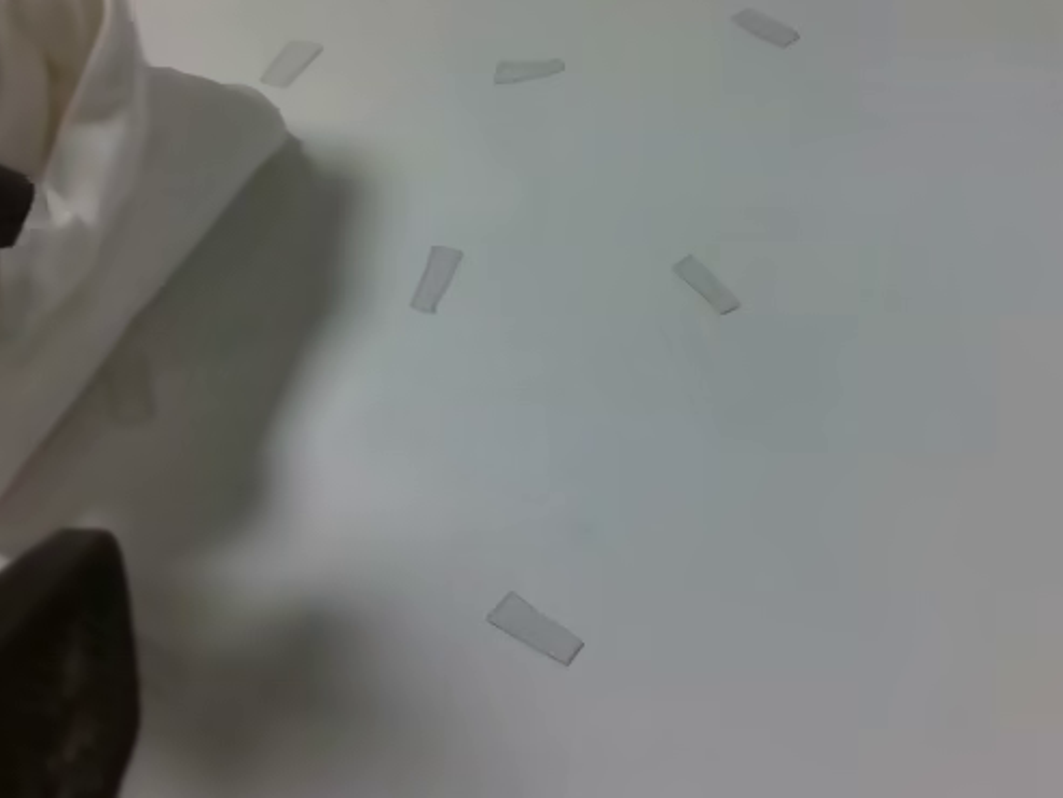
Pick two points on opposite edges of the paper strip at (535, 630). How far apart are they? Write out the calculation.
Actual size ~ 2.8 cm
Endpoints: (499, 606), (575, 656)
Apparent size = sqrt((575 - 499)**2 + (656 - 606)**2) = 91 px
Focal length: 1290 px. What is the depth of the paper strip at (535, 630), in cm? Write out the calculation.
Distance from the camera = focal length * actual size / apparent size = 1290 * 2.8 / 91 = 39.7 cm
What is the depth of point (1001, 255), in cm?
46.6
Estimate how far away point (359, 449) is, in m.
0.438
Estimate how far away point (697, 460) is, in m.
0.422
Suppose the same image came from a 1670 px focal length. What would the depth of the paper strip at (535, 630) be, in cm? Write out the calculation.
Distance from the camera = focal length * actual size / apparent size = 1670 * 2.8 / 91 = 51.4 cm
